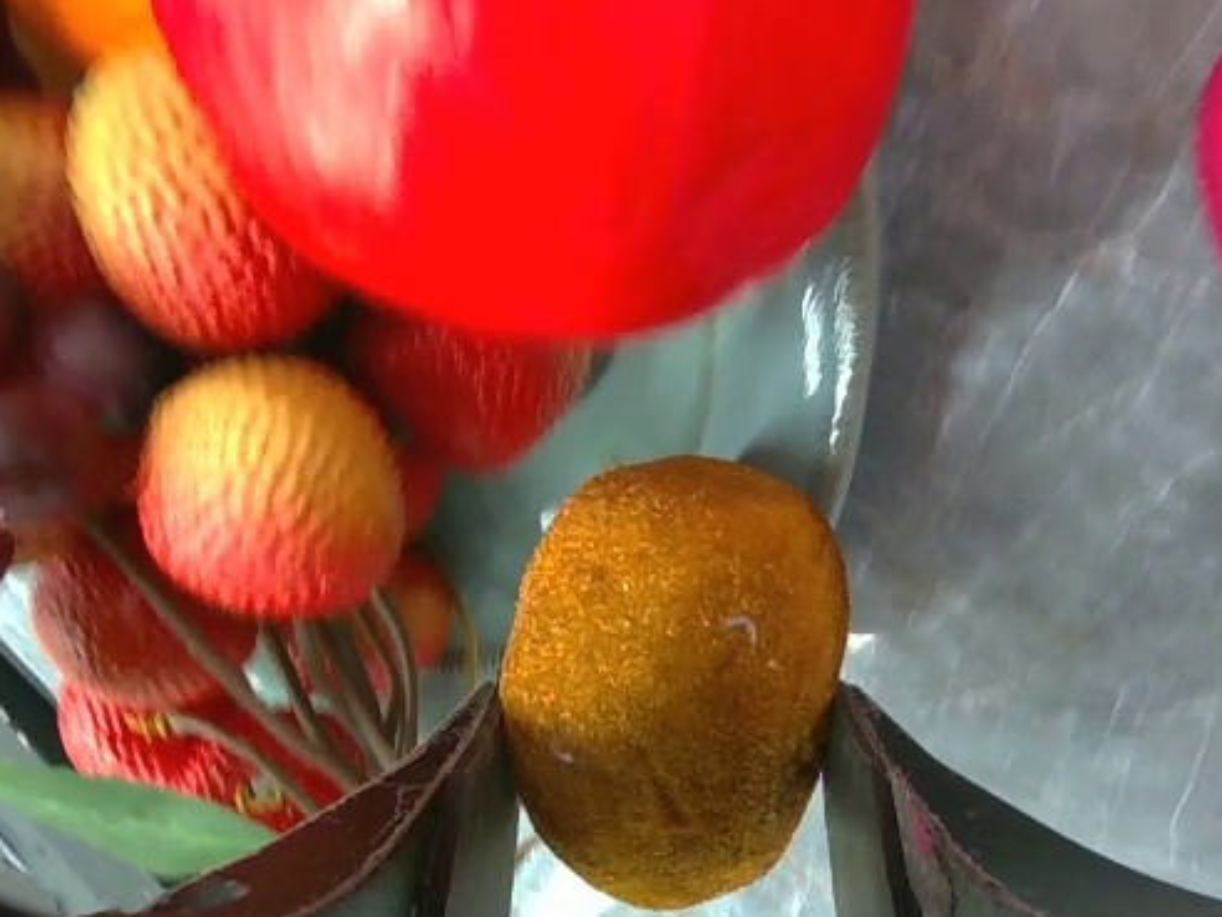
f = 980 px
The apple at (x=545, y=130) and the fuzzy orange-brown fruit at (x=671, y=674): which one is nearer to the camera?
apple

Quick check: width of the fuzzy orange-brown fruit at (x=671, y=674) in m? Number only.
0.04

